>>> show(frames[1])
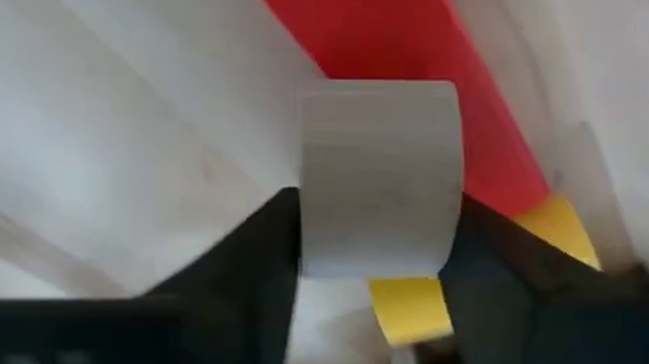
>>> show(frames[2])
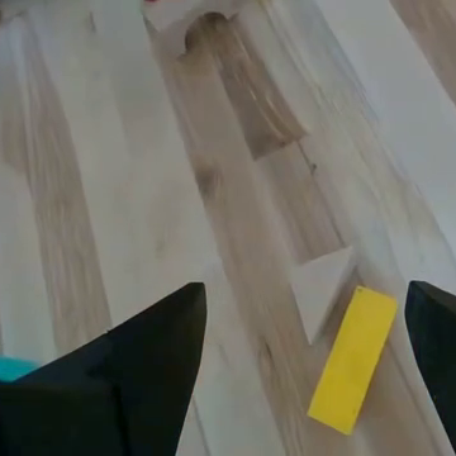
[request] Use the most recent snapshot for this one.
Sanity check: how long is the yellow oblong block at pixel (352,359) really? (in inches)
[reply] 3.0 inches
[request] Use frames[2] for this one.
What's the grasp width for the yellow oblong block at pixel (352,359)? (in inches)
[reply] 0.9 inches
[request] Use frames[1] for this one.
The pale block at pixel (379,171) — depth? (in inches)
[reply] 3.4 inches
